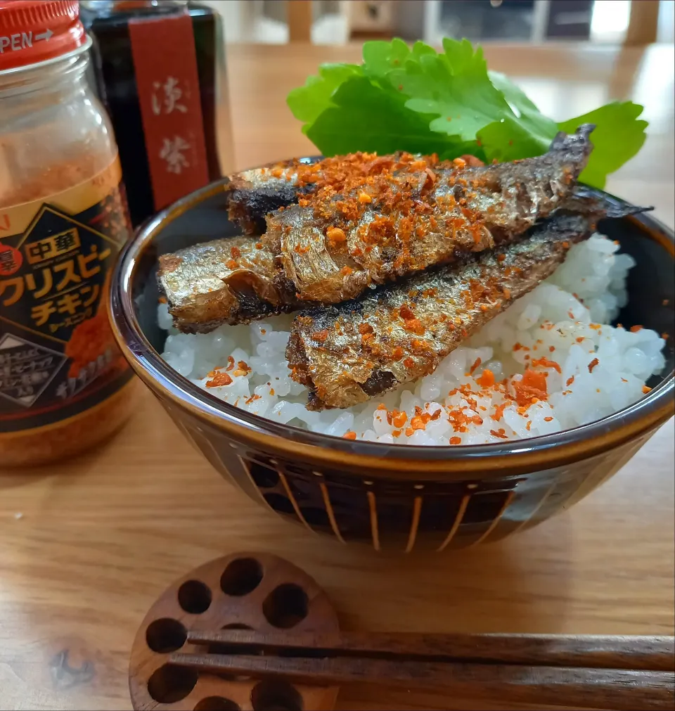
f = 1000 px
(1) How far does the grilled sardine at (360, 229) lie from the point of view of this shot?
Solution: 21.2 cm
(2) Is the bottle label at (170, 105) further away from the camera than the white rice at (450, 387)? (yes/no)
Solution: Yes
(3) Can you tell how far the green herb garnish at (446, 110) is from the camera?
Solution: 25.7 cm
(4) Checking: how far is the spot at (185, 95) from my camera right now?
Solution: 29.1 cm
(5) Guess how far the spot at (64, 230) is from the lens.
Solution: 22.2 cm
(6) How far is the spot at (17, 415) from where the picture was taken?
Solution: 23.2 cm
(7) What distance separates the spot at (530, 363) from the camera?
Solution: 22.6 cm
